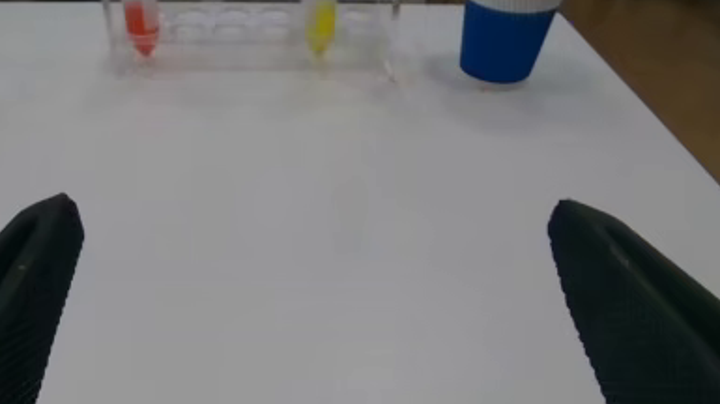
Where along the depth axis is point column 361, row 144, counting from the camera?
(A) 35.2 inches
(B) 17.7 inches
(B) 17.7 inches
depth check: point column 27, row 23 beyond point column 360, row 326?
(A) Yes
(B) No
(A) Yes
How far is point column 92, row 161 from me, looking through this camera?
(A) 16.0 inches
(B) 115.1 inches
(C) 59.6 inches
(D) 30.9 inches
(A) 16.0 inches
point column 275, row 354 vs point column 313, row 42, which is further away
(A) point column 275, row 354
(B) point column 313, row 42
(B) point column 313, row 42
What's the as-the-crow-flies distance from point column 275, row 354 to point column 360, row 326?
(A) 0.9 inches
(B) 3.9 inches
(C) 1.9 inches
(C) 1.9 inches
What's the range from the camera to point column 163, row 81?
(A) 9.6 inches
(B) 20.0 inches
(B) 20.0 inches
